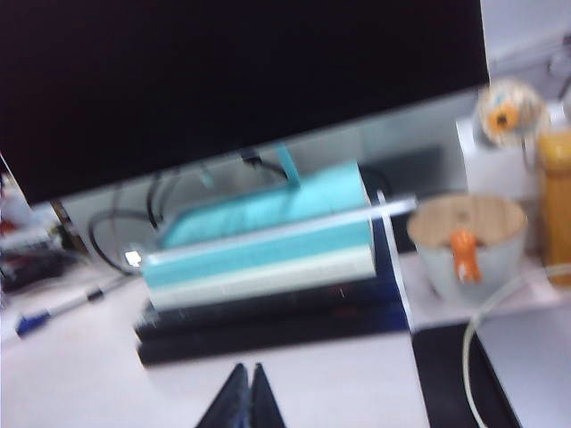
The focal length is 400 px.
The axial distance from the jaws to the yellow container @ (554, 147) is 27.6 cm.
The lateral offset of the wooden lid @ (494, 218) from the gripper fingertips is 19.2 cm to the right.
The image puts the wooden lid @ (494, 218) at a depth of 37.7 cm.
Horizontally, the yellow container @ (554, 147) is offset from the gripper to the right.
